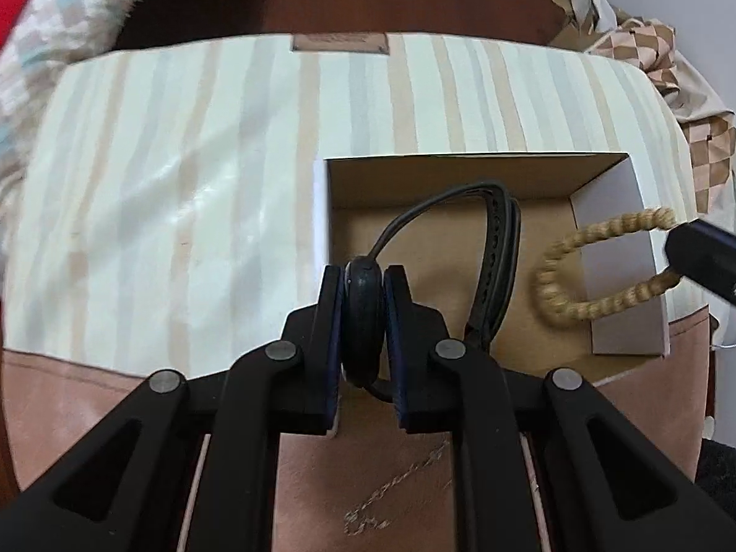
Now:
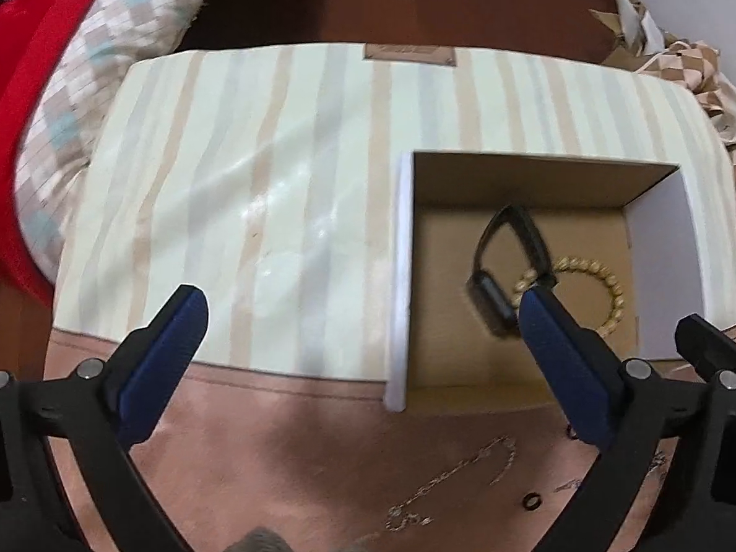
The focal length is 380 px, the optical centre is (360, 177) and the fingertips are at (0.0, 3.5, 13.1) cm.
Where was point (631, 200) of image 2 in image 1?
[577, 189]
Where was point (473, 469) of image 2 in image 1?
[426, 472]
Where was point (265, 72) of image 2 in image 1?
[191, 70]
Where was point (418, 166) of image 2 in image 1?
[332, 173]
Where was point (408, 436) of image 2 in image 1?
[357, 442]
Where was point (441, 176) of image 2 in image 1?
[360, 181]
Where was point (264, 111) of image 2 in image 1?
[190, 112]
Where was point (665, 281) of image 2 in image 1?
[616, 273]
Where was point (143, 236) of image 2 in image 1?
[77, 250]
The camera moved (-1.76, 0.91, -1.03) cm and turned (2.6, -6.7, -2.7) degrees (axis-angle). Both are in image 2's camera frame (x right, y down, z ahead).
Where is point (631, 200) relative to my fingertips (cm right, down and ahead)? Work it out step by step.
Same point in image 1: (577, 189)
Lens distortion: too large to triangulate
Depth ≈ 21.4 cm
Right of the camera ≈ 18.7 cm
Down from the camera ≈ 1.6 cm
Offset = (right, down, depth) − fingertips = (18.7, 1.6, 21.4) − (0.0, 3.5, 13.1) = (18.7, -1.9, 8.3) cm
Between the fingers? no
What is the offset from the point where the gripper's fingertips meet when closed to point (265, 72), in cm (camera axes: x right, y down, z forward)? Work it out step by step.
Same point in image 1: (191, 70)
Lens distortion: too large to triangulate
Depth ≈ 28.9 cm
Right of the camera ≈ -7.7 cm
Down from the camera ≈ -8.3 cm
Offset = (right, down, depth) − fingertips = (-7.7, -8.3, 28.9) − (0.0, 3.5, 13.1) = (-7.7, -11.8, 15.8) cm
Between the fingers? no
